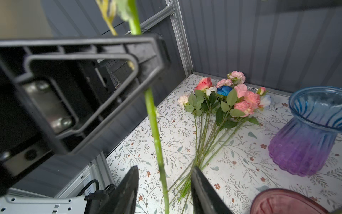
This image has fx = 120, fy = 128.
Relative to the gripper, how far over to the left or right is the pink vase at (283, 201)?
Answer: right: 0.174 m
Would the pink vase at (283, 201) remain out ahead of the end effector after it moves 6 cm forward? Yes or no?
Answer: no
